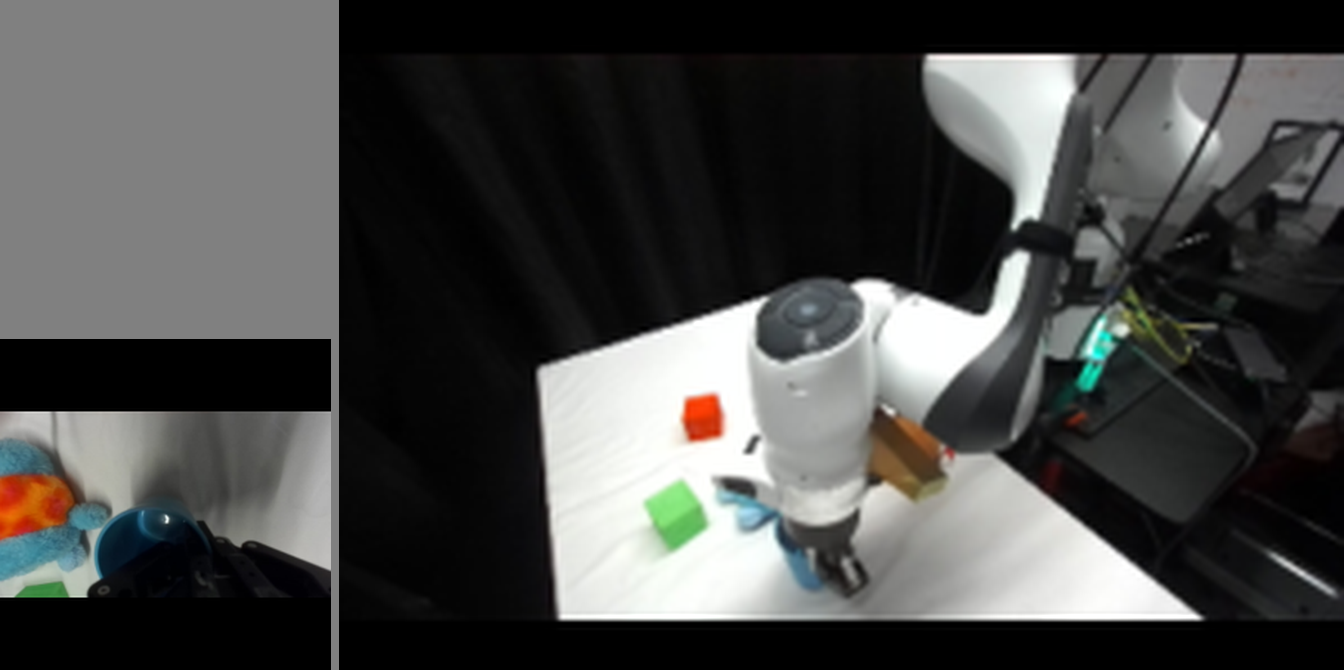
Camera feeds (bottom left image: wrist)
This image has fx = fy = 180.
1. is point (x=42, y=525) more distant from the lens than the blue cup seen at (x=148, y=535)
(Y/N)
N
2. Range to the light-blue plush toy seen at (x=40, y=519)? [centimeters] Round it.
15 cm
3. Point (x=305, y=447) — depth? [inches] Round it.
7 in
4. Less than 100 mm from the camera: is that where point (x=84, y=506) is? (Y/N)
N
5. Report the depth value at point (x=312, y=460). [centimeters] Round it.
17 cm
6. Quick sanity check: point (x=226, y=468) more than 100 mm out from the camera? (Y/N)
Y
